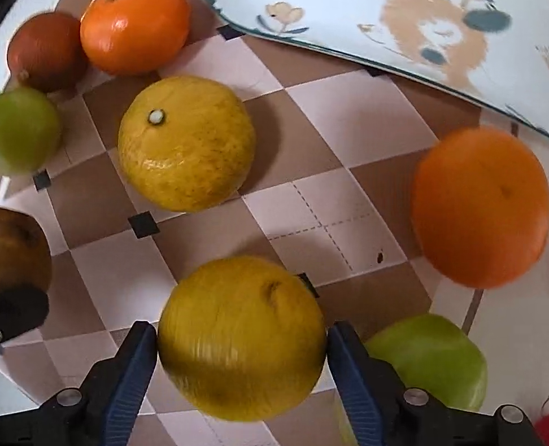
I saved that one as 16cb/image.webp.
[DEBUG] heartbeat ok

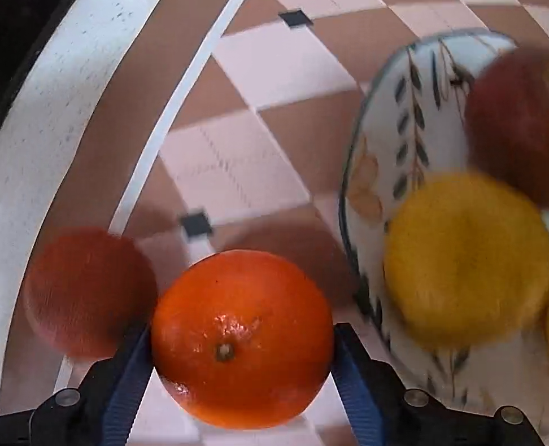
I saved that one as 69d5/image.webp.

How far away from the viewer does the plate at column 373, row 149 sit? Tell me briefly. Close to 12.3 centimetres.
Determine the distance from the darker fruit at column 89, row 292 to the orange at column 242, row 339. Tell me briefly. Estimated: 5.7 centimetres.
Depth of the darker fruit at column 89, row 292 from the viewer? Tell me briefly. About 10.6 centimetres.
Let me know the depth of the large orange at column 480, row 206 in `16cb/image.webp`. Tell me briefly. Close to 10.5 centimetres.
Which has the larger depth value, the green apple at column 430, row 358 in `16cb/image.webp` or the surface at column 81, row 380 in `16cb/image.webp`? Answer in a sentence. The farther one is the surface at column 81, row 380 in `16cb/image.webp`.
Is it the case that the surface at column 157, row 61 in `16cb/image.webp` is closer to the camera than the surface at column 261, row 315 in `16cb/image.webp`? no
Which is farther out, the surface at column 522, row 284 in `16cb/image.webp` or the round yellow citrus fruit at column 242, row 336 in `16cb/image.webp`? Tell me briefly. Looks like the surface at column 522, row 284 in `16cb/image.webp`.
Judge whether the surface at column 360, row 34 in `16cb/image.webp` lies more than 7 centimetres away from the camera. yes
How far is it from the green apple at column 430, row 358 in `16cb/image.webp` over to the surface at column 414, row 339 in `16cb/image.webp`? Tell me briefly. Approximately 1.0 centimetres.
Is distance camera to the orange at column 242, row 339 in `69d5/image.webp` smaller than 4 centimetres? no
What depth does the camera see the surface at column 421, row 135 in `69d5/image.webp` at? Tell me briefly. 13.4 centimetres.
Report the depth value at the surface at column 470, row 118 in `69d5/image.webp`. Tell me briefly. Depth: 11.3 centimetres.
